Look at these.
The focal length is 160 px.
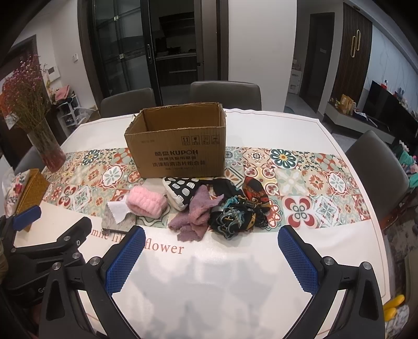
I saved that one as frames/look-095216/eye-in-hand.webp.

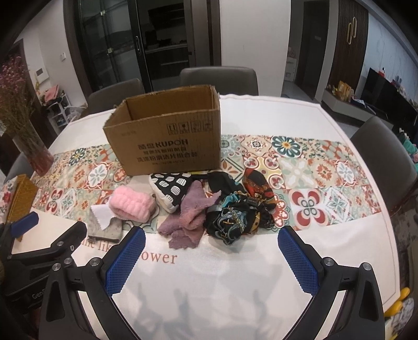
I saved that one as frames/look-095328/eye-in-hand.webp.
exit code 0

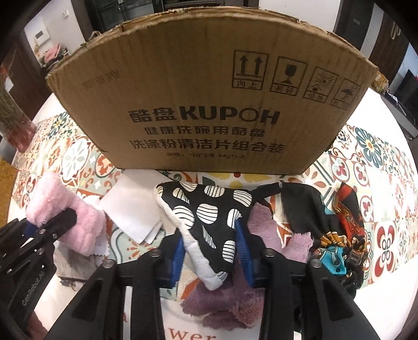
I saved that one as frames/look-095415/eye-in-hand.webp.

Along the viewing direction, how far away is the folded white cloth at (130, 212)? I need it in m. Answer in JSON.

{"value_m": 0.168}

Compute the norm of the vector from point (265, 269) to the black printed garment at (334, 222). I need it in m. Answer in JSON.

{"value_m": 0.135}

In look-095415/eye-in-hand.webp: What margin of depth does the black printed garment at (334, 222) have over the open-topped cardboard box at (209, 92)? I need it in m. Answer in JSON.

{"value_m": 0.060}

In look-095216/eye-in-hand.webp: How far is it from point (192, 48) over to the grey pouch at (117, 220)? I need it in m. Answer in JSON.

{"value_m": 3.751}

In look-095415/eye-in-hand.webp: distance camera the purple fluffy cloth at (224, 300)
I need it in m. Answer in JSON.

{"value_m": 0.111}

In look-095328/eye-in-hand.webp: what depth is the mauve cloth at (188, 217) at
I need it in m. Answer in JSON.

{"value_m": 0.254}

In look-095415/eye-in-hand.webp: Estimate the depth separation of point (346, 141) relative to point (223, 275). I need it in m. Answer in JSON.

{"value_m": 0.102}

